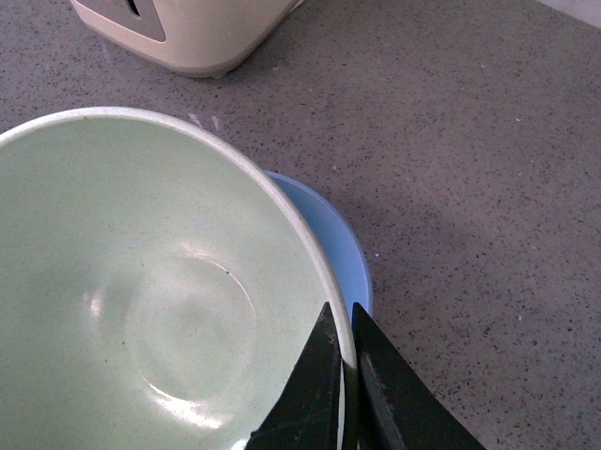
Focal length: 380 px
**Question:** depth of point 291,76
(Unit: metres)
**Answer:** 0.293m

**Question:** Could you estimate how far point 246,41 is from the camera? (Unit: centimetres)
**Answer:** 26.6cm

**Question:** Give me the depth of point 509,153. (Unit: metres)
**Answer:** 0.275m

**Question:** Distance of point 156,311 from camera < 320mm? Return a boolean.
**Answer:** true

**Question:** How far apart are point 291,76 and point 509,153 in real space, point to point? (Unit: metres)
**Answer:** 0.175m

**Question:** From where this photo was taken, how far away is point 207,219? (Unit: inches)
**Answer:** 5.1in

